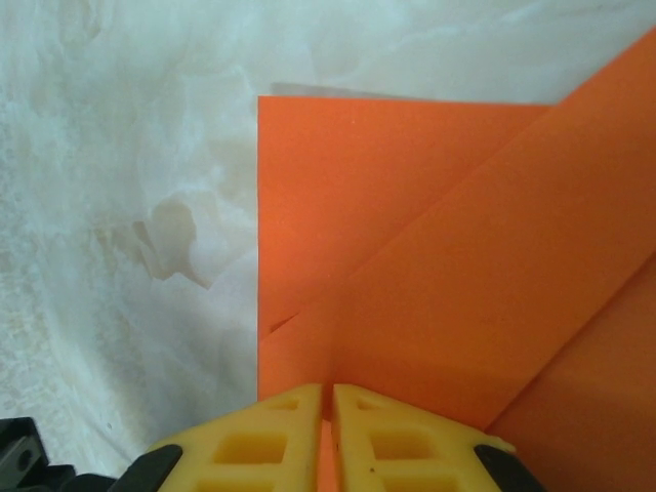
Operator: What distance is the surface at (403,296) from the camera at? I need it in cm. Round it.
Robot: 8 centimetres
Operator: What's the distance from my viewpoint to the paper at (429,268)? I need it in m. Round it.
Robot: 0.07 metres
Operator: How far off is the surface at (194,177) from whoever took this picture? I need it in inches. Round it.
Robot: 4 inches
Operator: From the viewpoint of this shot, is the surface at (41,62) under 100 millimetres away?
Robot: nope
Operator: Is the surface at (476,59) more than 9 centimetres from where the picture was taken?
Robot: nope
